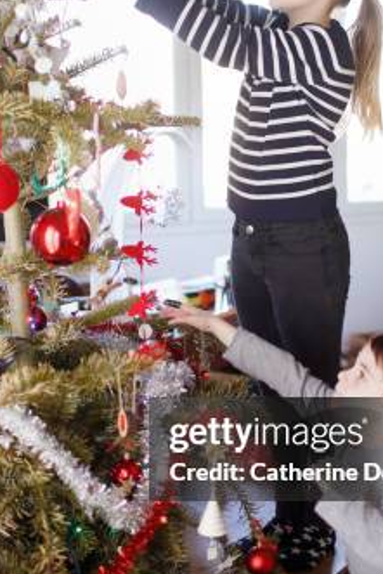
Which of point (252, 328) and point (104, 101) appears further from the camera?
point (252, 328)

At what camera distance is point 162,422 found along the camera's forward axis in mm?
1250

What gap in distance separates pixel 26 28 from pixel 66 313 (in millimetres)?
488

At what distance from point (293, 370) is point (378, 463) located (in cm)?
19

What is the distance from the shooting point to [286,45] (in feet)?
4.66

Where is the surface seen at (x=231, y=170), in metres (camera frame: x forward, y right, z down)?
(1.58, 0.07, -0.19)

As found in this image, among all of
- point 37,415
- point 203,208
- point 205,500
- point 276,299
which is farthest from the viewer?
point 203,208

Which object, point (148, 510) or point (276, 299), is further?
point (276, 299)

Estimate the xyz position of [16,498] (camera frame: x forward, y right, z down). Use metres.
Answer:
(1.12, -0.20, 0.25)

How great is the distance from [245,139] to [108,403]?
0.54 metres

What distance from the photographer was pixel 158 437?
125 cm

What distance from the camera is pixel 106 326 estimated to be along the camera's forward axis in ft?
4.49

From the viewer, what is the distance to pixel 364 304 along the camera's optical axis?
4.51 meters

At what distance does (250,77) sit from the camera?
4.92 feet

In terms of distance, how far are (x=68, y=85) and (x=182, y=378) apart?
395 millimetres

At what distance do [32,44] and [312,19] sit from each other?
55 centimetres

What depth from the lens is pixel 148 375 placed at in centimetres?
119

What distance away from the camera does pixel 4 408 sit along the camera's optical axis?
106cm

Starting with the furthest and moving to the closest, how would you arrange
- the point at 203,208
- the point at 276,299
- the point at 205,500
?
the point at 203,208, the point at 276,299, the point at 205,500

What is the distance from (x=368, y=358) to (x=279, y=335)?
224 mm

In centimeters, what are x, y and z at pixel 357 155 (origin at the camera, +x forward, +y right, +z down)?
(442, 78, -62)

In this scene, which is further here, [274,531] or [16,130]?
[274,531]

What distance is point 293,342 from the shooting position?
154cm
